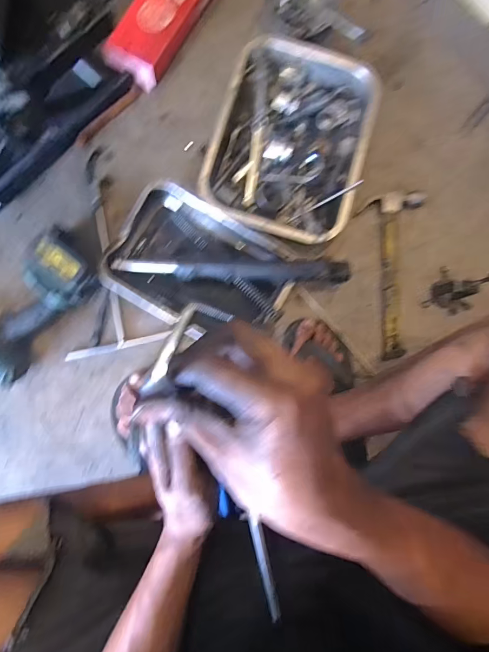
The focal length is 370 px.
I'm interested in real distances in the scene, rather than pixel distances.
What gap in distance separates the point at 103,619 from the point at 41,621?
5.4 centimetres

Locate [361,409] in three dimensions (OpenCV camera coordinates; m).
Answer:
(0.152, 0.109, 0.486)

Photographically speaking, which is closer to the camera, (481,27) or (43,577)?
(43,577)

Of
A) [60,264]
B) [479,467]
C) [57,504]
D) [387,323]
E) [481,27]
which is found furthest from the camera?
[481,27]

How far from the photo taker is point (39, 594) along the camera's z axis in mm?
342

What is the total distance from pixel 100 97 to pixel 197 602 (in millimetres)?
826

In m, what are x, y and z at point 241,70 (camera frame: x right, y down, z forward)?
(-0.005, -0.463, 0.675)

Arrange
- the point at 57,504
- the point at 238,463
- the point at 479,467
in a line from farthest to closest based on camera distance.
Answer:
1. the point at 57,504
2. the point at 479,467
3. the point at 238,463

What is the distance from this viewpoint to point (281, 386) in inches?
7.04

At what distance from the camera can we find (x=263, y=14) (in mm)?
750

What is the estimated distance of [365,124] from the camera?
69.5 centimetres

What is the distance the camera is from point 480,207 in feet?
2.468

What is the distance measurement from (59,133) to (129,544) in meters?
0.693

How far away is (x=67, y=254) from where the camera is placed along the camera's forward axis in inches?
24.26

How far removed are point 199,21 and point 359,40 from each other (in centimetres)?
31.9

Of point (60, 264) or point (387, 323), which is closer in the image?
point (60, 264)

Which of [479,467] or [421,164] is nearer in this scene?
[479,467]

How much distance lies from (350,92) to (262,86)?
17.5cm

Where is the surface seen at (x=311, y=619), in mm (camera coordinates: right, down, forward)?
(58, 257, 327)

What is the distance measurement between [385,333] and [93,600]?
59.0 centimetres

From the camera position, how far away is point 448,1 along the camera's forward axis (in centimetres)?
86.4

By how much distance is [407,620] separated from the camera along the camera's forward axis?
0.303m

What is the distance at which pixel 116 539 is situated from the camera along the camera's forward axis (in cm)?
40.1
